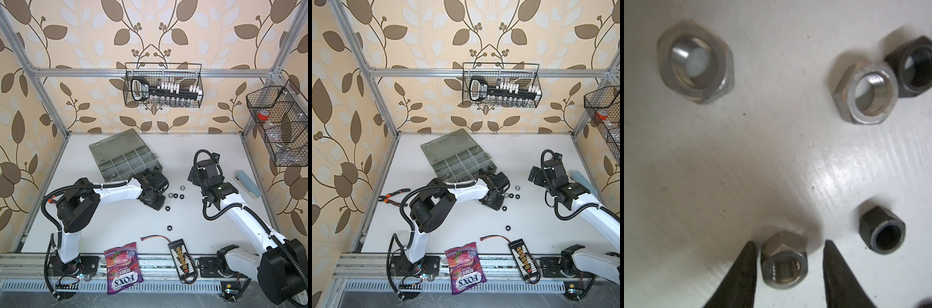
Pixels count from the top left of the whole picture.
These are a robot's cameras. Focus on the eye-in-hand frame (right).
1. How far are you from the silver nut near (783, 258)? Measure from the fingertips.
0.2 in
